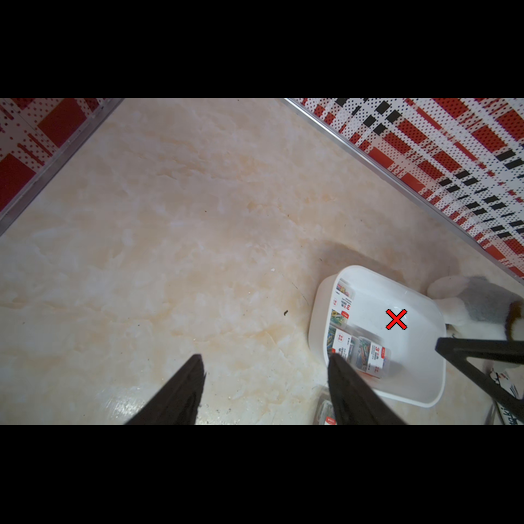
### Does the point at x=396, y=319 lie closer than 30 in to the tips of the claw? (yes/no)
yes

